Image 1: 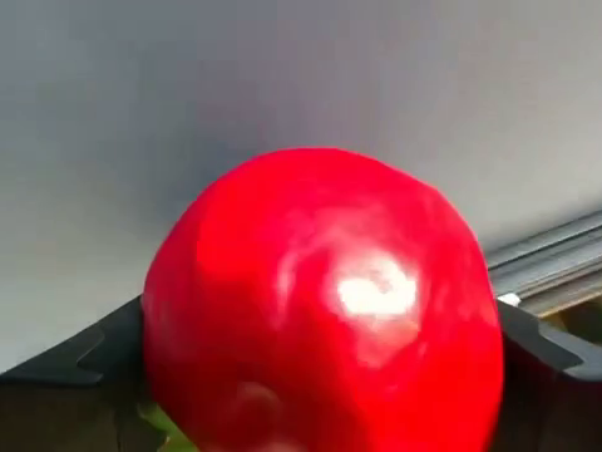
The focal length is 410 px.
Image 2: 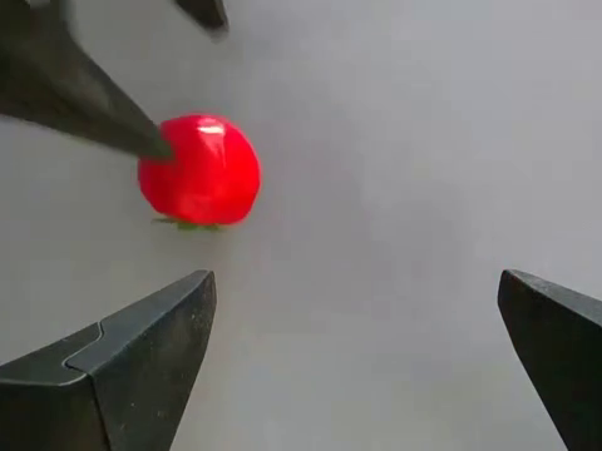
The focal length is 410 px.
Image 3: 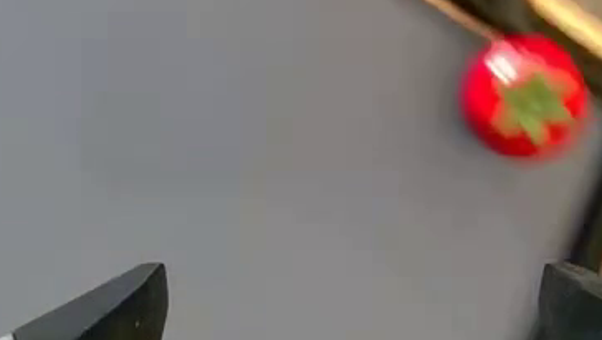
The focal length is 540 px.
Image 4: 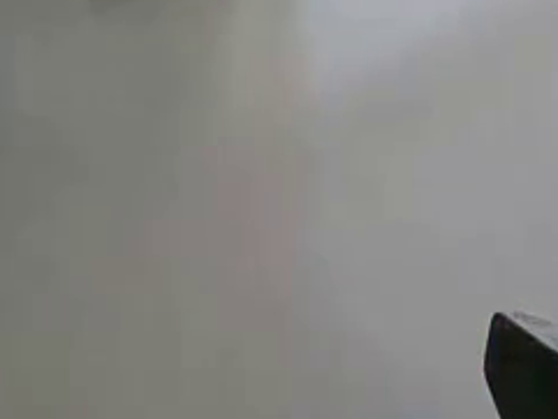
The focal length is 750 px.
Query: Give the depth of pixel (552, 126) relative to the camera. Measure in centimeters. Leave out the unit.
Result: 34.2
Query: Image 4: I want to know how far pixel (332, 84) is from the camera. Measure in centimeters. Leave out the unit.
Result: 34.4
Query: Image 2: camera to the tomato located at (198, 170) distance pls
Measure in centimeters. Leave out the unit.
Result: 21.2
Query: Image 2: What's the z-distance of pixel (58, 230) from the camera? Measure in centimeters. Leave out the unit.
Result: 26.7
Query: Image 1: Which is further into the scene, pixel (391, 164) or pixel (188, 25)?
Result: pixel (391, 164)
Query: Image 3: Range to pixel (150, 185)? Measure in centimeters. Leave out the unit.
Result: 30.9
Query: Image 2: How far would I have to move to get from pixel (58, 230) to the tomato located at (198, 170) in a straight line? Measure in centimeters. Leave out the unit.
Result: 12.0
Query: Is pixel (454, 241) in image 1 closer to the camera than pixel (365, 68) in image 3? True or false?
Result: true
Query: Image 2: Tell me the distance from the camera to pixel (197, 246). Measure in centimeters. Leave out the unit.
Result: 27.8
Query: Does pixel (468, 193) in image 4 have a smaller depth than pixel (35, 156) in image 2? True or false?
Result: false
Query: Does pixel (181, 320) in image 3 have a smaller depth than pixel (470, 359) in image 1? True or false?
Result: false
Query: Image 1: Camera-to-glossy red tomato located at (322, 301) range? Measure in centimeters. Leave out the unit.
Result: 5.9
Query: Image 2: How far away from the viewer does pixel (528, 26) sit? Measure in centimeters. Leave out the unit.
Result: 30.1
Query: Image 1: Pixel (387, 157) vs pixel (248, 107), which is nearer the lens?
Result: pixel (248, 107)
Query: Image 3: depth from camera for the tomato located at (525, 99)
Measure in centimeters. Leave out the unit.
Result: 30.7
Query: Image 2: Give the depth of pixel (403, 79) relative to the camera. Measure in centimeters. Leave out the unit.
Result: 29.0
